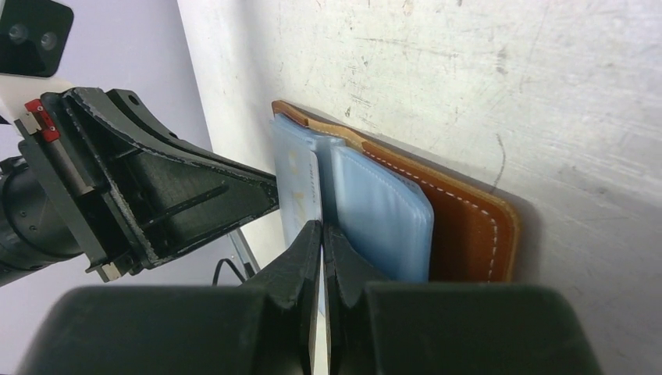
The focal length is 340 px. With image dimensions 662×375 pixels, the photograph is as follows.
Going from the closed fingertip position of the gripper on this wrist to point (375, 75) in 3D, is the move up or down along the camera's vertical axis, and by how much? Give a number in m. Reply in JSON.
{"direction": "up", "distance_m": 0.053}

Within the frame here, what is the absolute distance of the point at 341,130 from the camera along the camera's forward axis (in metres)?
0.131

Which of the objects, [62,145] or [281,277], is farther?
[62,145]

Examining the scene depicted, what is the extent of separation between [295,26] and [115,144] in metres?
0.114

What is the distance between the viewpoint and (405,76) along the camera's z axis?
3.65 inches

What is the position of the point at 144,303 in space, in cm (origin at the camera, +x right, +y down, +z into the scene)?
(-1.8, 1.1, 3.2)

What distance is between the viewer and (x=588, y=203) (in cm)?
5.9

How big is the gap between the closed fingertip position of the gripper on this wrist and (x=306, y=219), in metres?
0.015

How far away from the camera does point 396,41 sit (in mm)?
92

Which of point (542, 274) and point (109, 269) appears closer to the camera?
point (542, 274)

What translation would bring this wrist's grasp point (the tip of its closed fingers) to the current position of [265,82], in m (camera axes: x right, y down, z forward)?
(-0.036, -0.083, 0.061)

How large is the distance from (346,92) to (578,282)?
0.090m

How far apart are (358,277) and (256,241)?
365 mm

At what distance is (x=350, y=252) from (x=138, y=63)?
1.861 ft

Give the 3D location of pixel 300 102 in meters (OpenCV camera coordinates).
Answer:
(-0.013, -0.041, 0.166)

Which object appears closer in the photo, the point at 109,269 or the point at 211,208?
the point at 109,269

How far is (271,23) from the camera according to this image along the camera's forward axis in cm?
17.3

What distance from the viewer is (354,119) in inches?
4.90

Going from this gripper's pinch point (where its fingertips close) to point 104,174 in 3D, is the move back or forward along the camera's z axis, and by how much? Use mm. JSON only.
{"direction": "forward", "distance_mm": 22}

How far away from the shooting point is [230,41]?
262 mm

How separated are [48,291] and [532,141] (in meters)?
0.788

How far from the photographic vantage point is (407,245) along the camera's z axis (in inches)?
3.63

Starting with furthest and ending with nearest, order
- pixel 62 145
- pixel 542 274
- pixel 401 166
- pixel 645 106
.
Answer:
pixel 62 145
pixel 401 166
pixel 542 274
pixel 645 106

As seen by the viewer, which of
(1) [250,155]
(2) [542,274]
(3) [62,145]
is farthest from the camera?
(1) [250,155]

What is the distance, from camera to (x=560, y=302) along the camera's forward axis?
0.107ft

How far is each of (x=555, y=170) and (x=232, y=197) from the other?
6.37 inches

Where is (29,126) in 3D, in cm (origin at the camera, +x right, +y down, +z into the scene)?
(-14.2, -2.9, 15.8)
